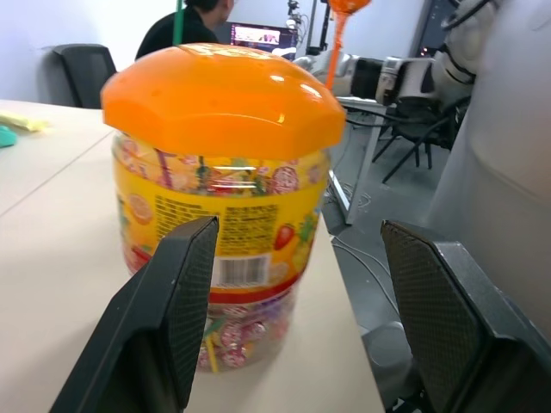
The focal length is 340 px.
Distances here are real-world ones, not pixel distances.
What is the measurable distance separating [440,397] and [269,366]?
0.637ft

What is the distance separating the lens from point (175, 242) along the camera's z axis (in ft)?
0.255

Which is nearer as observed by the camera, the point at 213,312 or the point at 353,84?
the point at 213,312

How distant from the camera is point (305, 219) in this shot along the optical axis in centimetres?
18.5

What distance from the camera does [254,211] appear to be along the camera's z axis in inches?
6.29

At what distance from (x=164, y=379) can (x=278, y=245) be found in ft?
0.387

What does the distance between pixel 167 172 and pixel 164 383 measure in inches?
4.05

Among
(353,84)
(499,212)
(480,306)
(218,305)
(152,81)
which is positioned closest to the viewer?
(480,306)

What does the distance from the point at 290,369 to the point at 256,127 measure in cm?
18.2

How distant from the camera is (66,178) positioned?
445 millimetres

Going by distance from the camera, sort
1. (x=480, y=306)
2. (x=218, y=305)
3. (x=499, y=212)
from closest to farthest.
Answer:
(x=480, y=306), (x=218, y=305), (x=499, y=212)

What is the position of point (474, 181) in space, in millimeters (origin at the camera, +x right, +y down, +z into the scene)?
(180, -24, 303)

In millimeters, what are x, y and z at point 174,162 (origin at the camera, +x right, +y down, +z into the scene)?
(-44, -20, 148)

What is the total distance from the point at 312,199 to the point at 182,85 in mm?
85

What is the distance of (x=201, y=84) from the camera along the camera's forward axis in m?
0.145

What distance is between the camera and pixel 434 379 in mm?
71

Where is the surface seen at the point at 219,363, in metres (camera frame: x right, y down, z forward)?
(-0.037, 0.103, 0.224)

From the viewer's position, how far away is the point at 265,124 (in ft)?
0.475

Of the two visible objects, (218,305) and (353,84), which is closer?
(218,305)

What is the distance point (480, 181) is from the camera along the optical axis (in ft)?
0.957

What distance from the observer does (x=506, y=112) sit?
26.0 centimetres

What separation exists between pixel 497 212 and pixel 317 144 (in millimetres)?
195

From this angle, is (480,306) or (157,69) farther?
(157,69)
